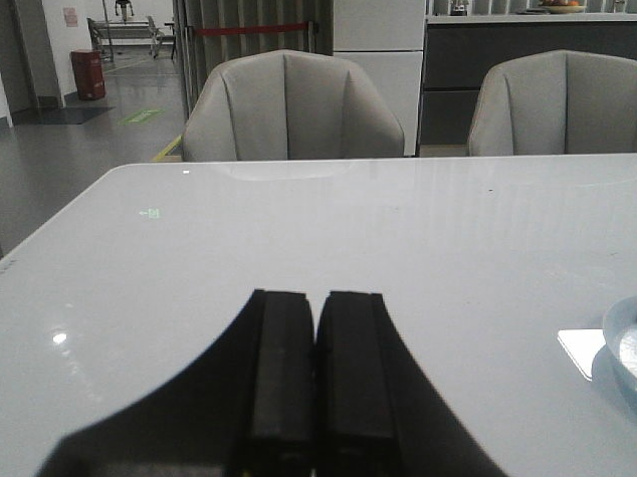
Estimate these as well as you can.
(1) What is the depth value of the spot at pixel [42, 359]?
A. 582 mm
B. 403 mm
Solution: B. 403 mm
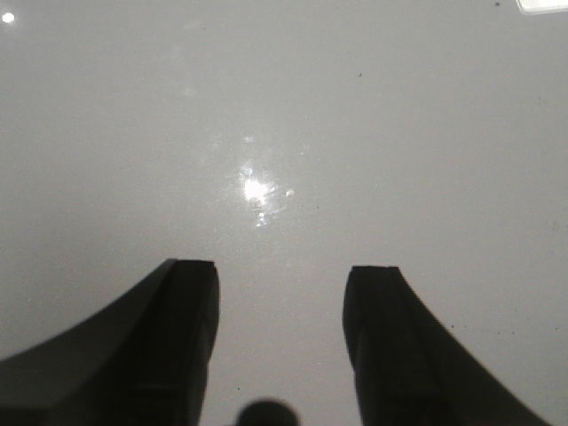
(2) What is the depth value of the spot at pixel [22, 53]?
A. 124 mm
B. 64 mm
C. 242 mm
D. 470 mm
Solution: D. 470 mm
